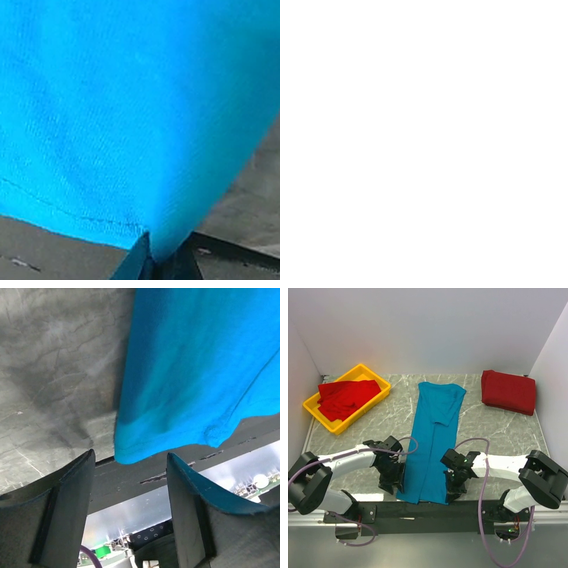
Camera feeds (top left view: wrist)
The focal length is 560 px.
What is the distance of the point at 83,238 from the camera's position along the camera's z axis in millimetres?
153

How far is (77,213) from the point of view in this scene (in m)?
0.141

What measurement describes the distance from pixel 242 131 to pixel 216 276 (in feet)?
0.250

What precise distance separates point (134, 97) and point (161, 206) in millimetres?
33

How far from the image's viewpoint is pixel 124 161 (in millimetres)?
112

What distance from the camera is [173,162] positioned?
0.104 meters

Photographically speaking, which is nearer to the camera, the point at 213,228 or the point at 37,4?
the point at 37,4

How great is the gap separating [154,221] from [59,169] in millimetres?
24

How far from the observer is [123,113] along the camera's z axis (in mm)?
99

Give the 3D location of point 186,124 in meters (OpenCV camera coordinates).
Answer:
(0.008, -0.003, 0.094)

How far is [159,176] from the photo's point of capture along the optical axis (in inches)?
4.34

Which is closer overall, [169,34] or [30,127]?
[169,34]

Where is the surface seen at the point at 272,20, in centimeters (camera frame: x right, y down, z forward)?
(1.7, -1.5, 7.0)

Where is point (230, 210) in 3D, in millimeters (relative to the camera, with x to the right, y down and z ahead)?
(20, 16, 120)

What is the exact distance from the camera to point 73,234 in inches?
6.04

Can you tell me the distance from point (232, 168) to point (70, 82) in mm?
33

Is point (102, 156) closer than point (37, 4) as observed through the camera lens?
No

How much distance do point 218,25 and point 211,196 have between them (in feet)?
0.147

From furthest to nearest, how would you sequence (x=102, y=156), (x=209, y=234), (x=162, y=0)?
(x=209, y=234) → (x=102, y=156) → (x=162, y=0)

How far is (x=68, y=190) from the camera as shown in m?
0.133

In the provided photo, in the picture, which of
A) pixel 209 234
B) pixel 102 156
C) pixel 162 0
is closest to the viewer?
pixel 162 0

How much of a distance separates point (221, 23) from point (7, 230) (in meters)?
0.135

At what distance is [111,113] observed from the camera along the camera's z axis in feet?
0.330
